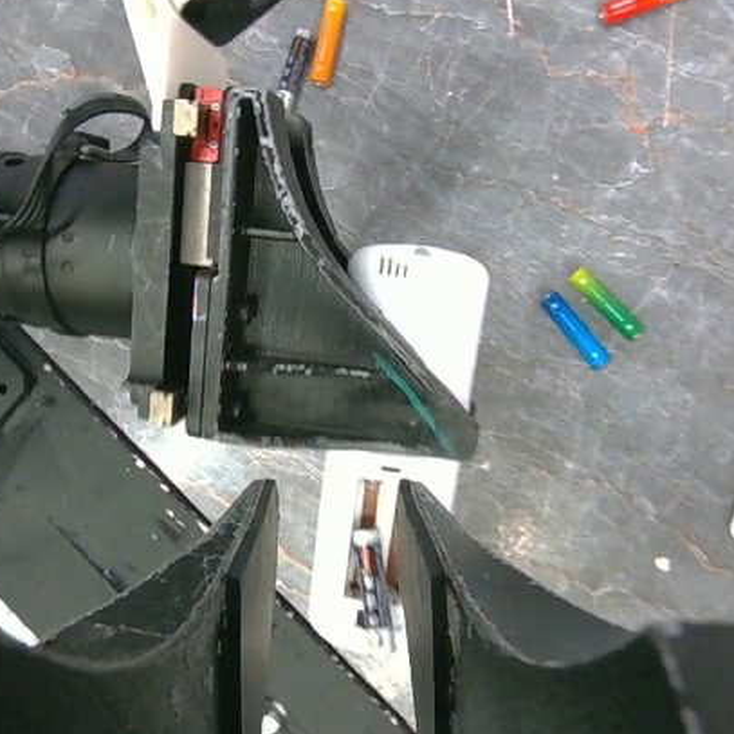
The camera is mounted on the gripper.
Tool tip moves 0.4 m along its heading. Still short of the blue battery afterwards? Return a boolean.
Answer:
False
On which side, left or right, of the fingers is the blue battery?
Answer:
Right.
